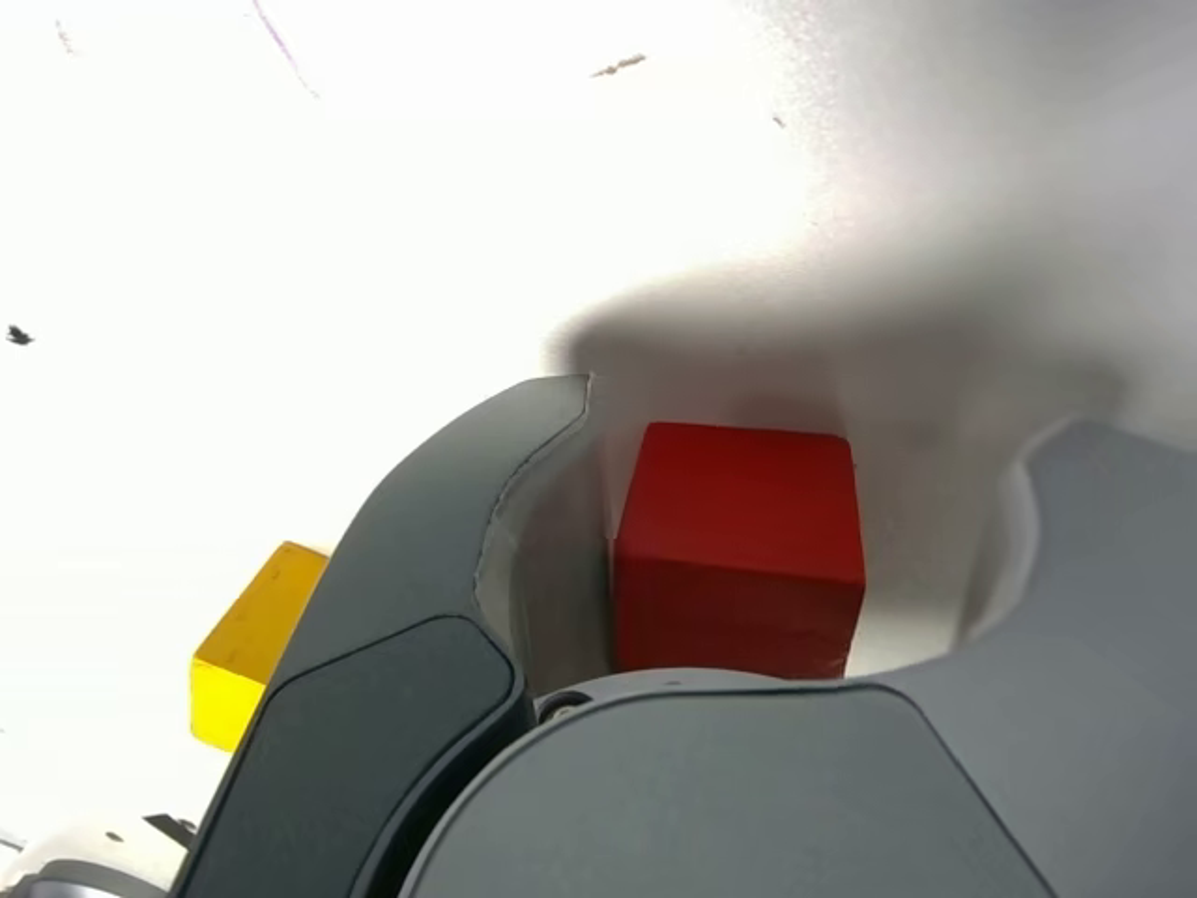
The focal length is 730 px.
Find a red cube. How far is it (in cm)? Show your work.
Position in the image: (737, 543)
Endpoints: (617, 544), (863, 558)
Size in the image = √((863 − 617)² + (558 − 544)²) = 246 px
Real size ≈ 3.9 cm
Distance = focal length × real size / size in the image = 730 × 3.9 / 246 = 11.6 cm
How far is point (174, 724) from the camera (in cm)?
27.6
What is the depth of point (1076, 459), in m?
0.13
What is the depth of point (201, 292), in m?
0.16
